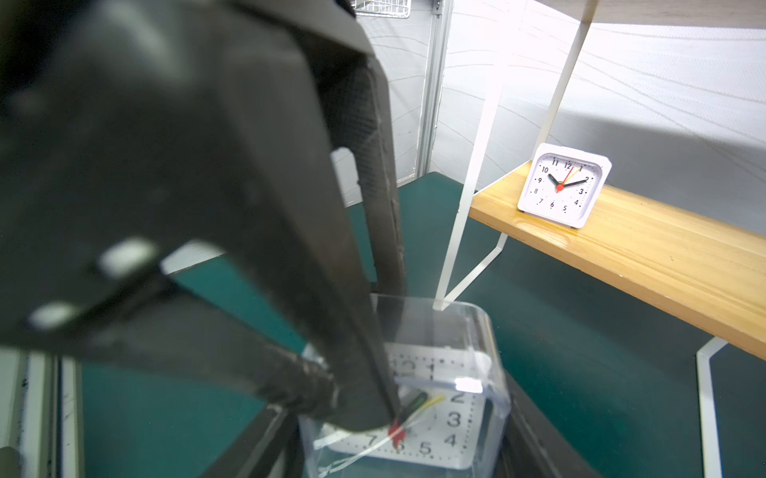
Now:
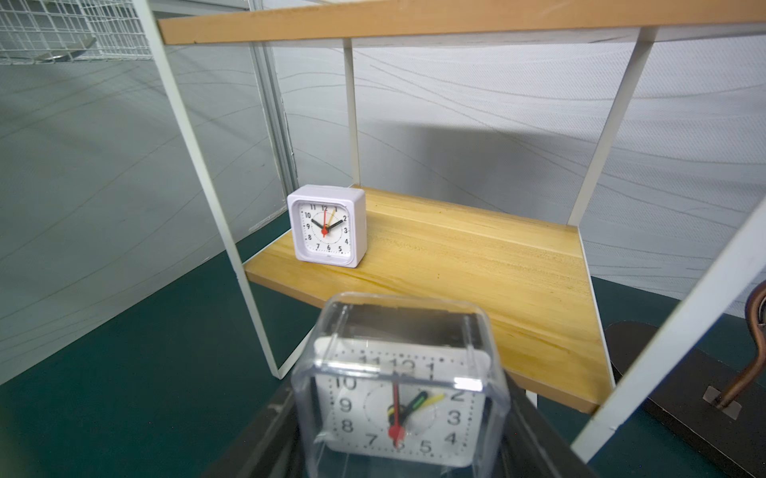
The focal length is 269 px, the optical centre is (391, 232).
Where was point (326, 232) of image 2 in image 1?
[560, 189]
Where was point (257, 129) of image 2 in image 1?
[415, 98]
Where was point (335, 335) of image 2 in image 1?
moved
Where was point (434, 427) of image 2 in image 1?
moved
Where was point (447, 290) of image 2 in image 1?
[687, 272]
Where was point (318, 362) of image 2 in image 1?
moved
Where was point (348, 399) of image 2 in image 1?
moved
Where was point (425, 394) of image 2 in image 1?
moved
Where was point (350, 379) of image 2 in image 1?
moved
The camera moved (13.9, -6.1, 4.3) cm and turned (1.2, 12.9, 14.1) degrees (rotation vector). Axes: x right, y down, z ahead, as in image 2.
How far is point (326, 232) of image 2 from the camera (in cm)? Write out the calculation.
Same point in image 1: (560, 189)
Lens distortion: small
Without the rotation = (560, 189) rotated by (-1.2, -12.9, -14.1) degrees = (472, 170)
Shift in x = 472 - 326 = 146 px
Pixels from centre = 472 - 391 = 81 px
Depth = (focal length * move right - pixels from centre * move ahead) / shift = (269 * 13.9 - 81 * 4.3) / 146 = (3739.1 - 348.3) / 146 = 3390.8 / 146 = 23.2 cm
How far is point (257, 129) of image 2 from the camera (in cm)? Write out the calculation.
Same point in image 1: (415, 98)
Lens distortion: small, but non-square pixels can throw off triangulation
Depth by eye ≈ 60.2 cm
